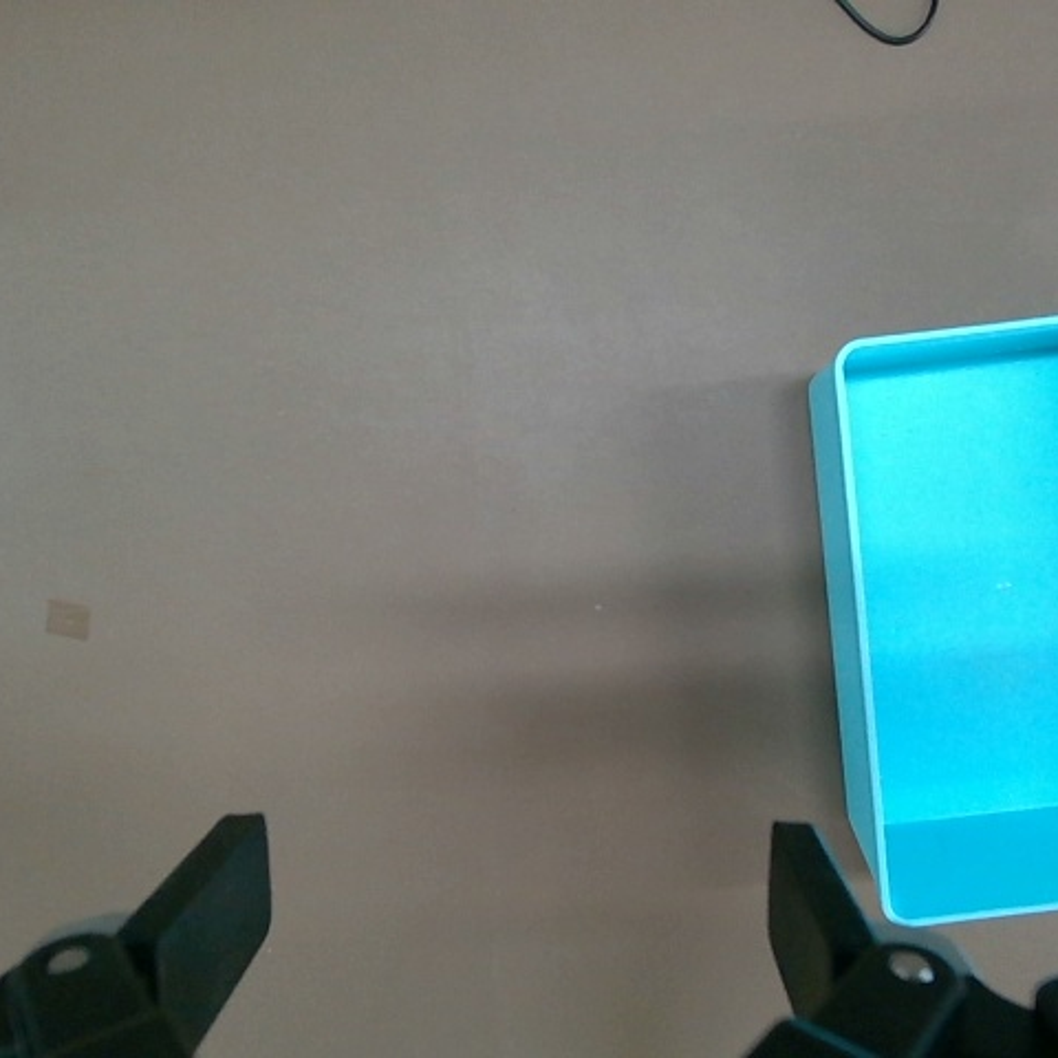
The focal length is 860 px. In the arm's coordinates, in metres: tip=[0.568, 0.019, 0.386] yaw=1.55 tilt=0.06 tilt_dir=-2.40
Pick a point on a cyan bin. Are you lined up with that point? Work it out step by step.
Cyan bin: at (851, 664)
Where the gripper would land: (584, 580)
Offset right in the picture ≈ 0.151 m
Offset up in the picture ≈ -0.039 m
Picture right, in the arm's axes = (cos(yaw), sin(yaw)) = (cos(1.55), sin(1.55)) = (0.021, 1.000)
Picture up, in the arm's axes = (-sin(yaw), cos(yaw)) = (-1.000, 0.021)
Move = offset right · picture right + offset up · picture up = 0.151 · (0.021, 1.000) + (-0.039) · (-1.000, 0.021) = (0.042, 0.150) m
Target = tip + move = (0.568, 0.019) + (0.042, 0.150) = (0.610, 0.169) m
Distance to move = √(0.042² + 0.150²) = 0.156 m
Lined up (within 0.02 m)? 0.156 ≥ 0.02, so no
